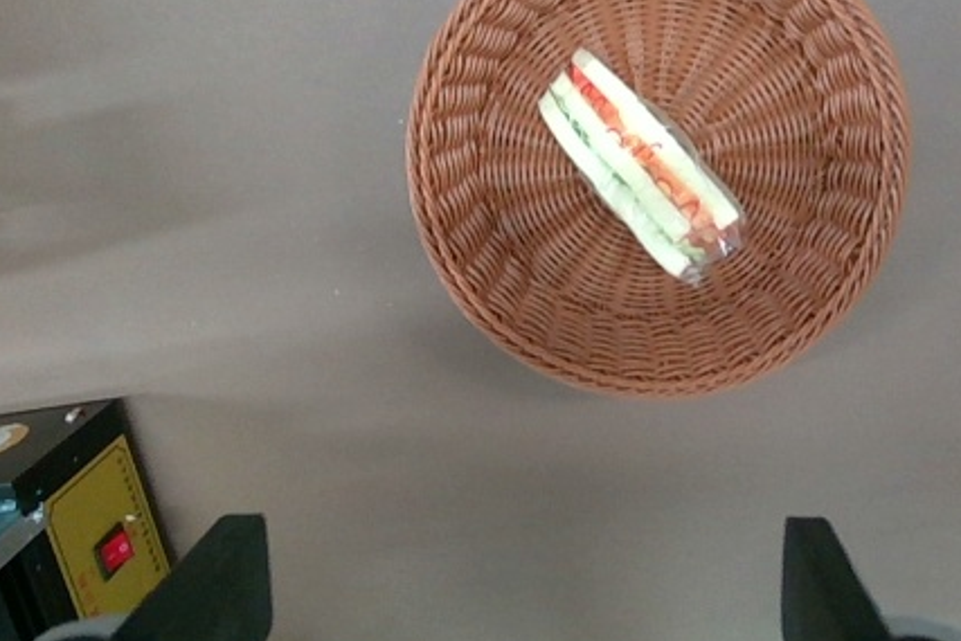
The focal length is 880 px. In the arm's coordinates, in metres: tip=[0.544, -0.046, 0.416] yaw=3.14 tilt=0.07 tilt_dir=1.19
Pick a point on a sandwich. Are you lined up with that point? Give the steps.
Sandwich: at (635, 163)
Spot straight below the gripper: (591, 187)
Error right in the image ~ 0.026 m
Error up in the image ~ 0.025 m
Image right, in the arm's axes = (cos(yaw), sin(yaw)) = (cos(3.14), sin(3.14)) = (-1.000, 0.002)
Image up, in the arm's axes = (-sin(yaw), cos(yaw)) = (-0.002, -1.000)
Move = error right * image right + error up * image up = 0.026 * (-1.000, 0.002) + 0.025 * (-0.002, -1.000) = (-0.026, -0.025) m
Goal = tip + move = (0.544, -0.046) + (-0.026, -0.025) = (0.518, -0.071) m
Length of the move = sqrt((-0.026)**2 + (-0.025)**2) = 0.036 m
Lined up (within 0.02 m)? 0.036 >= 0.02, so no
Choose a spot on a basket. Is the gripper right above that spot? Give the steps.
Basket: at (473, 217)
Spot straight below the gripper: (591, 187)
Error right in the image ~ -0.074 m
Error up in the image ~ -0.017 m
Image right, in the arm's axes = (cos(yaw), sin(yaw)) = (cos(3.14), sin(3.14)) = (-1.000, 0.002)
Image up, in the arm's axes = (-sin(yaw), cos(yaw)) = (-0.002, -1.000)
Move = error right * image right + error up * image up = -0.074 * (-1.000, 0.002) + (-0.017) * (-0.002, -1.000) = (0.074, 0.017) m
Goal = tip + move = (0.544, -0.046) + (0.074, 0.017) = (0.618, -0.029) m
Length of the move = sqrt(0.074**2 + 0.017**2) = 0.076 m
Lined up (within 0.02 m)? 0.076 >= 0.02, so no
